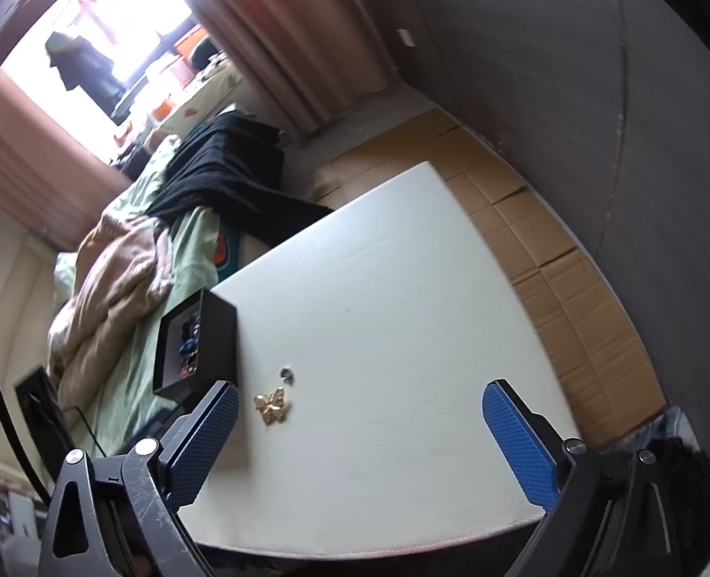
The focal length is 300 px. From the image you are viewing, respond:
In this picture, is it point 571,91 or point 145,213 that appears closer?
point 571,91

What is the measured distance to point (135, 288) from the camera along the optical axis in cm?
50.5

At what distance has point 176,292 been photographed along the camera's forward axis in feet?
1.663

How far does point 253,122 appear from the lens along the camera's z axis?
3.472 ft

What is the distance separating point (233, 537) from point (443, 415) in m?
0.252

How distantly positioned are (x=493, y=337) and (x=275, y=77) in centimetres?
150.7

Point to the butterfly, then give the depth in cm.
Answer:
(272, 405), 26.7 cm

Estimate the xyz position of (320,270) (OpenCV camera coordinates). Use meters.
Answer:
(-0.037, -0.020, 0.324)

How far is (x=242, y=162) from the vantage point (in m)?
0.946

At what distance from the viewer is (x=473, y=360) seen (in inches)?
7.91

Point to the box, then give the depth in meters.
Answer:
[220,344], 0.309 meters

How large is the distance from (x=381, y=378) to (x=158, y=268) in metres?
0.560

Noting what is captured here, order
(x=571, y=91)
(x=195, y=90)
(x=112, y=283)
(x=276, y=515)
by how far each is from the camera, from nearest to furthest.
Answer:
(x=276, y=515), (x=571, y=91), (x=112, y=283), (x=195, y=90)

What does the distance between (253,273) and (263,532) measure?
31.2 centimetres

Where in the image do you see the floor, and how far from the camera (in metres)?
[548, 236], 0.642 metres

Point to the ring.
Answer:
(286,375)

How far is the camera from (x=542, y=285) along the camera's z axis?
0.600 metres

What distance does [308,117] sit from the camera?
137.4 centimetres

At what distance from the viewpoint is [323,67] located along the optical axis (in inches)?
46.69

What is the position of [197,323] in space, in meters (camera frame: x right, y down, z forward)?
(-0.194, 0.042, 0.330)

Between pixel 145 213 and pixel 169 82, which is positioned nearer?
pixel 145 213
